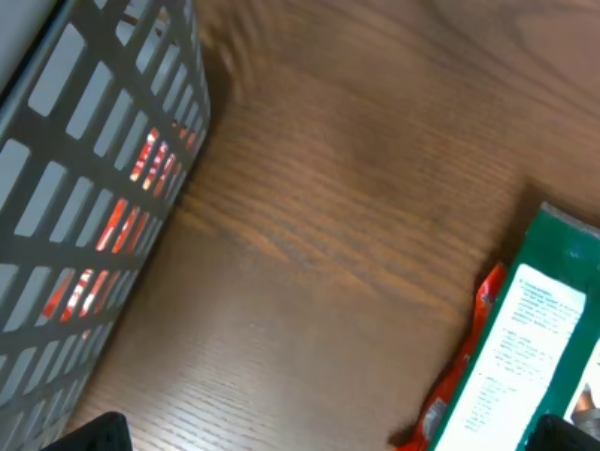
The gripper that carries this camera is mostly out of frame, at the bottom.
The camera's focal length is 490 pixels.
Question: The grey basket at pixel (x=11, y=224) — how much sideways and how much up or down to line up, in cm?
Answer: 9.4 cm left, 2.0 cm up

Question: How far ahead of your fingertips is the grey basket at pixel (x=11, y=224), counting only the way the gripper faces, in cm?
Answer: 6.5 cm

